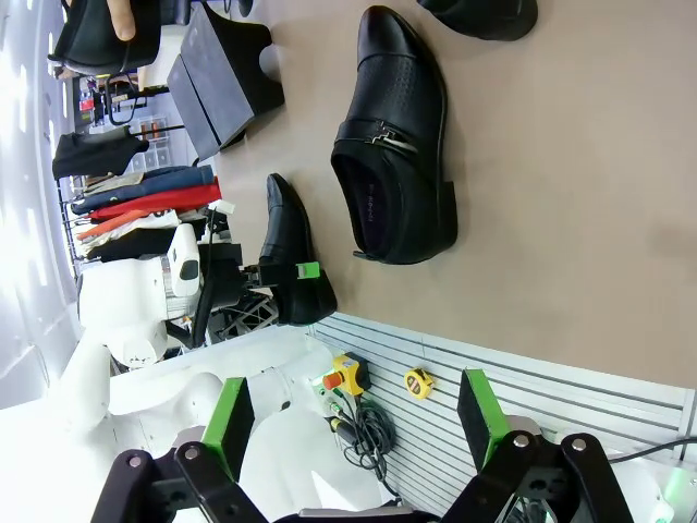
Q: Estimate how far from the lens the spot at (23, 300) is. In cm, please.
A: That's 343.1 centimeters.
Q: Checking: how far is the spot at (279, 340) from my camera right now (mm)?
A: Depth: 2271 millimeters.
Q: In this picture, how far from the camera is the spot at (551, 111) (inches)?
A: 10.6 inches from the camera.
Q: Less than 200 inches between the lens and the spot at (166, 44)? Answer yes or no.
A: Yes
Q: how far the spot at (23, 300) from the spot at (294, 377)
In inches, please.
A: About 170.5 inches, straight-line.
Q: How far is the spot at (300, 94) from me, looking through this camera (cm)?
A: I'd estimate 58.3 centimeters.
